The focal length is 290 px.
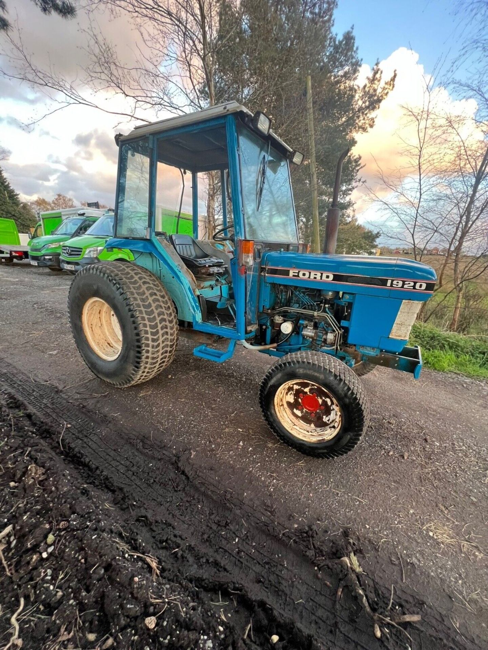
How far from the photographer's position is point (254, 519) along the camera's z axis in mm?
1624

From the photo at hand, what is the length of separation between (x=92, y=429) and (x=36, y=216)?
38099mm

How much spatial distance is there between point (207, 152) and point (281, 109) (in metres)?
7.34

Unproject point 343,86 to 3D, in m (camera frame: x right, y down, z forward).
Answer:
(3.80, -9.11, 11.08)

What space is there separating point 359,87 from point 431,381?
12909 millimetres

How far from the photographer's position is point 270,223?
9.24 feet

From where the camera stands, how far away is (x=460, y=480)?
2055 millimetres

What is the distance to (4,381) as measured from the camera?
2.88 meters

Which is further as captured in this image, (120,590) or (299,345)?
(299,345)

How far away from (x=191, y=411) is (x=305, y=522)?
130 cm

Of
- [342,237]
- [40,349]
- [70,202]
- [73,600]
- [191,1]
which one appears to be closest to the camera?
[73,600]

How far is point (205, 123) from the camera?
7.87 feet

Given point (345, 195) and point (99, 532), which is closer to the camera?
point (99, 532)

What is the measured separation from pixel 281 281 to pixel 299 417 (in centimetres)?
113

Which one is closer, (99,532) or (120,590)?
(120,590)

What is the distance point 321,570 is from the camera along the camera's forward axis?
1.40 m

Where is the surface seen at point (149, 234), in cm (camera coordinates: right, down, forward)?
(-92, -88, 282)

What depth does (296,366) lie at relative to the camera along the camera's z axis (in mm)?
2064

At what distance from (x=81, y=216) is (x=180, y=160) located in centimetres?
1095

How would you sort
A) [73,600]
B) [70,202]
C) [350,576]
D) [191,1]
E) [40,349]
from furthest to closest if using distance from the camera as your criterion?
[70,202], [191,1], [40,349], [350,576], [73,600]

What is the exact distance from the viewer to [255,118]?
219 cm

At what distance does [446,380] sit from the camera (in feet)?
12.4

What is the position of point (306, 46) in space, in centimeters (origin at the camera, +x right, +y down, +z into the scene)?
(185, -831, 866)
